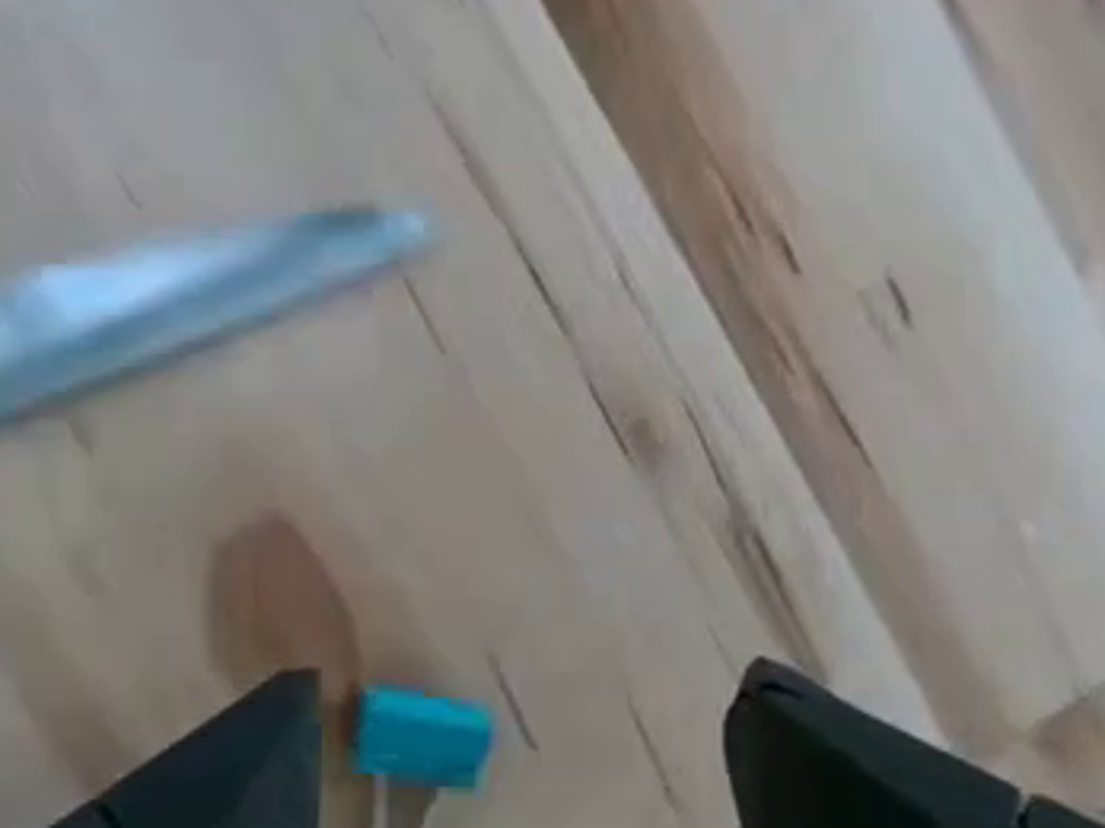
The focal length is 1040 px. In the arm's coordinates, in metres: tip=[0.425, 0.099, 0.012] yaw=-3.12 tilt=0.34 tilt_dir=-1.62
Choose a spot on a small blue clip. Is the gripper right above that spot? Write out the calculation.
Small blue clip: at (425, 740)
Where the gripper would land: (527, 684)
Error right in the image: about -0.012 m
Error up in the image: about -0.007 m
Image right, in the arm's axes = (cos(yaw), sin(yaw)) = (cos(-3.12), sin(-3.12)) = (-1.000, -0.022)
Image up, in the arm's axes = (-sin(yaw), cos(yaw)) = (0.022, -1.000)
Move = error right * image right + error up * image up = -0.012 * (-1.000, -0.022) + (-0.007) * (0.022, -1.000) = (0.012, 0.007) m
Goal = tip + move = (0.425, 0.099) + (0.012, 0.007) = (0.437, 0.106) m
Distance to move = sqrt(0.012^2 + 0.007^2) = 0.014 m
Lined up (within 0.02 m)? 0.014 < 0.02, so yes
